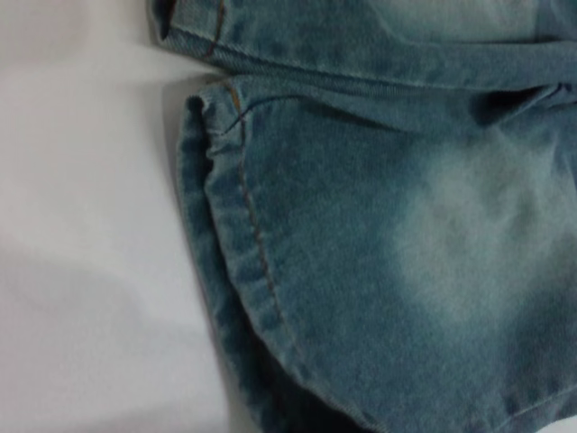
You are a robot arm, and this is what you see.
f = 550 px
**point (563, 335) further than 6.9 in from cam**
Yep.

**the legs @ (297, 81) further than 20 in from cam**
Nope.

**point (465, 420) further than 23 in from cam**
Nope.

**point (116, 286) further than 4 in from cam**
Yep.

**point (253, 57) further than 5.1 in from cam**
Yep.

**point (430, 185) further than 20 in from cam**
Nope.

